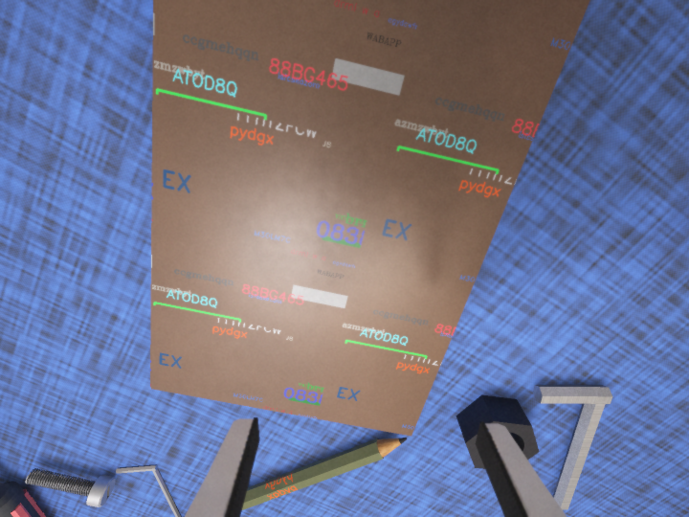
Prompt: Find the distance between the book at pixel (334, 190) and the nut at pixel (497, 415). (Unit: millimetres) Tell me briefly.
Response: Roughly 133 mm.

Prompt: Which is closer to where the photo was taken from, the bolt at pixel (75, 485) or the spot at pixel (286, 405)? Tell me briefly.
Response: The spot at pixel (286, 405) sits closer.

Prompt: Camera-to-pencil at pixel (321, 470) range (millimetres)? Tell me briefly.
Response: 194 mm or so.

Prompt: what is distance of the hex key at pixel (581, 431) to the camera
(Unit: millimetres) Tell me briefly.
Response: The depth is 181 mm.

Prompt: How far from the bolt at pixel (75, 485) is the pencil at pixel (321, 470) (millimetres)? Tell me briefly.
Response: My estimate is 142 mm.

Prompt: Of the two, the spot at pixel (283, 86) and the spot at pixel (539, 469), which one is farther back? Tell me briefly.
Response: The spot at pixel (539, 469), it's more distant.

